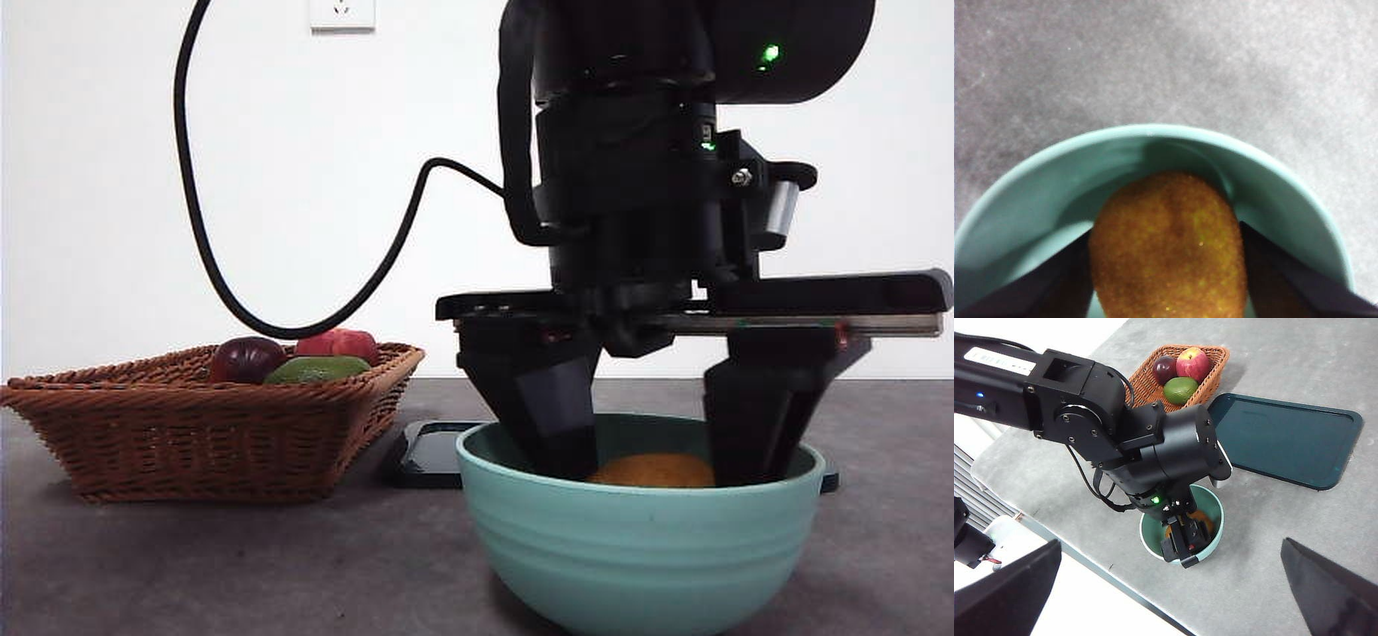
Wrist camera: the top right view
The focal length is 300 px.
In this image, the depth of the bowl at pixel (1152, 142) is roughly 10 centimeters.
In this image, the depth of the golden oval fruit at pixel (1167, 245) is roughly 9 centimeters.
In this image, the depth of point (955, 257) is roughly 8 centimeters.
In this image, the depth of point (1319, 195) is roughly 14 centimeters.
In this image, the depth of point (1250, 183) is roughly 11 centimeters.
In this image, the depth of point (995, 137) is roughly 13 centimeters.
